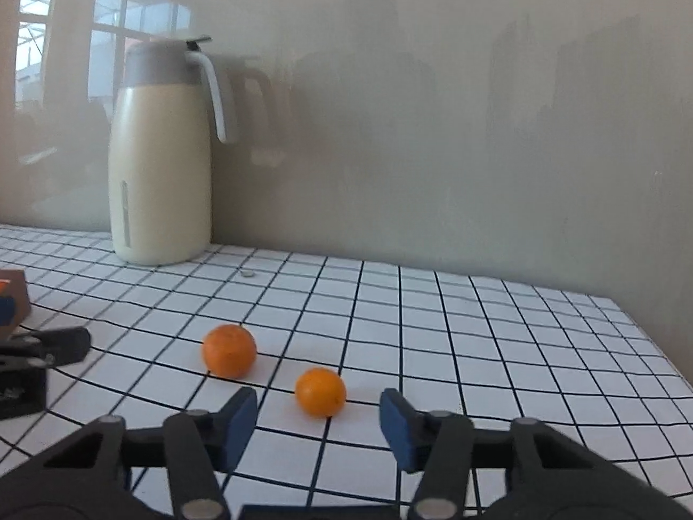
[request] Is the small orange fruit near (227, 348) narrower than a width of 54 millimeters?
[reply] yes
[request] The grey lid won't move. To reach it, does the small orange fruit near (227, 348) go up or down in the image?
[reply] up
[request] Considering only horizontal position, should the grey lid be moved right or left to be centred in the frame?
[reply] right
